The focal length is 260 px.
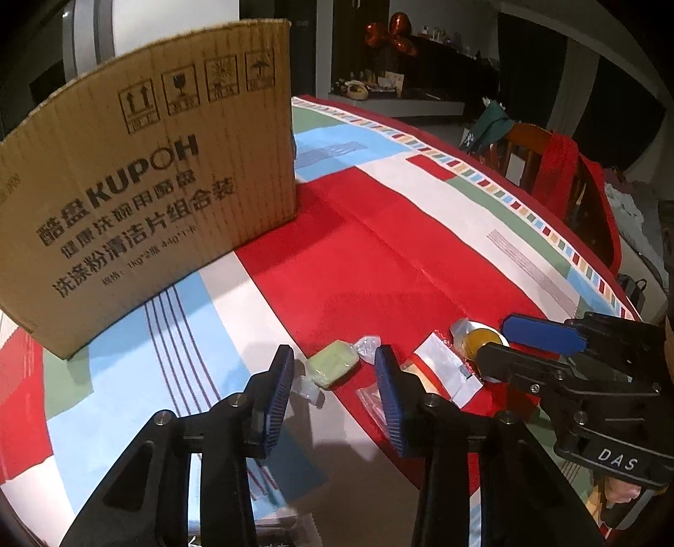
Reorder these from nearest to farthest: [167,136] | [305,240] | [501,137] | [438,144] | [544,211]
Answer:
[167,136] < [305,240] < [544,211] < [438,144] < [501,137]

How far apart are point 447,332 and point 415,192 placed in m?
0.150

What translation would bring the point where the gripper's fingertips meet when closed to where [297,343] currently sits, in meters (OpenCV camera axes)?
(-0.020, -0.004, 0.008)

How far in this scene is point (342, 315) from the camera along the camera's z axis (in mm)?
150

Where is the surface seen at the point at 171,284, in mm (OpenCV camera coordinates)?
(-115, -1, 157)

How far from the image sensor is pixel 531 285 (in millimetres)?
168

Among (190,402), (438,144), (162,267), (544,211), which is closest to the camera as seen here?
(190,402)

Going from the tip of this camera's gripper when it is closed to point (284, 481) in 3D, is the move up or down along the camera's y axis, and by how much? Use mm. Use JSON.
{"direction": "down", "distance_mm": 56}

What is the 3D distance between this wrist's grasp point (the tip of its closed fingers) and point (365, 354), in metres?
0.017

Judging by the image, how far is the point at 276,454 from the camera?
0.334 feet

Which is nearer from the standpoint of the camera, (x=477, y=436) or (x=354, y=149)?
(x=477, y=436)

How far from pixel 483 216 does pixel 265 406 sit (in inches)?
9.70

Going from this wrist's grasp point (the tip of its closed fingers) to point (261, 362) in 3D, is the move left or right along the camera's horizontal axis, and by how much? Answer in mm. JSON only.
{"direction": "left", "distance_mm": 38}

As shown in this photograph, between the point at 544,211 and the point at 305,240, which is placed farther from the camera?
the point at 544,211

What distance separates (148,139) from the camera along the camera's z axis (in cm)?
8.4

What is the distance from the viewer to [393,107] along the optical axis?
6.498 feet

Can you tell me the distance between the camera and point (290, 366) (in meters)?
0.109

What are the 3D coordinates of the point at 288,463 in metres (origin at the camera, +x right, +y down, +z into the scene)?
(-0.021, 0.083, 0.099)

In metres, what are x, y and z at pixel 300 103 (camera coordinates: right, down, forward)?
(-0.071, -0.398, 0.458)

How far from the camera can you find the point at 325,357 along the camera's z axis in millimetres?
123

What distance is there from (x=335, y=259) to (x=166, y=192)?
11.6 centimetres

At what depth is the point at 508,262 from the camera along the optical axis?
0.182 metres

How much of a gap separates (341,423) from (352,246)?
0.119 meters

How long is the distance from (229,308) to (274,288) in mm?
31

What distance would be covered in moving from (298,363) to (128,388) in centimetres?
11.0

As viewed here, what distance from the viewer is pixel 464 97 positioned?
8.248 feet
